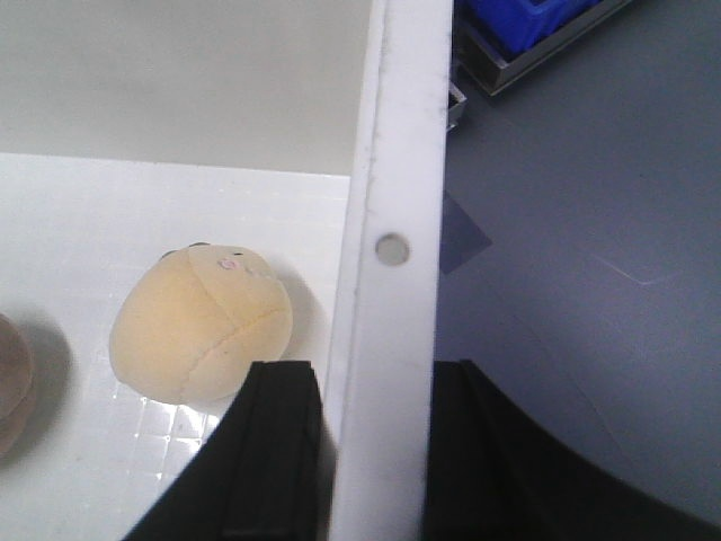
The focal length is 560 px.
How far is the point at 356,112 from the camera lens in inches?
11.36

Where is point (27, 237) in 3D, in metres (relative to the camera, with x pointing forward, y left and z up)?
(0.358, 0.211, 0.009)

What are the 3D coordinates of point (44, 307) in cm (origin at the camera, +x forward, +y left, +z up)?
(33.3, 18.6, -3.3)

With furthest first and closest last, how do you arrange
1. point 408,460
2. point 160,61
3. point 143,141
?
point 143,141 > point 160,61 > point 408,460

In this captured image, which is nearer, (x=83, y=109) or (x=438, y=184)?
(x=438, y=184)

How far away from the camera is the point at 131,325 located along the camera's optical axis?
0.269 metres

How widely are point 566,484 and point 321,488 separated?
3.8cm

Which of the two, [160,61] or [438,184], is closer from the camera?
[438,184]

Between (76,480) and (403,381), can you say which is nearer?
(403,381)

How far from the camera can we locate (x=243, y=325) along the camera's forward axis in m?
0.261

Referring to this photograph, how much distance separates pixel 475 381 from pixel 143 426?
26.2 cm

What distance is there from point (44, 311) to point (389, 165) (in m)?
0.306

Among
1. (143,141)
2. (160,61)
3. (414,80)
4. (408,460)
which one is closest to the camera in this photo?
(408,460)

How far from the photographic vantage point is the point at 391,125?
10.1 centimetres

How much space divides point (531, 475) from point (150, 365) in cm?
22.9

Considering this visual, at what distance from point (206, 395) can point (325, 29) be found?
176 millimetres

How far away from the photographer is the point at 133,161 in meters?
0.360

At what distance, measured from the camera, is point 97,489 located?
29.4cm

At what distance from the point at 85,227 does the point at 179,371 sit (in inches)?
5.69

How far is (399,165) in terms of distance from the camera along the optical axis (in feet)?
0.319

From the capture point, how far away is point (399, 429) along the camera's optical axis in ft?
0.268

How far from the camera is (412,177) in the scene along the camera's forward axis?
0.317 feet

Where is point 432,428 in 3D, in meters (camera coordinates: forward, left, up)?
(0.087, -0.011, -0.027)
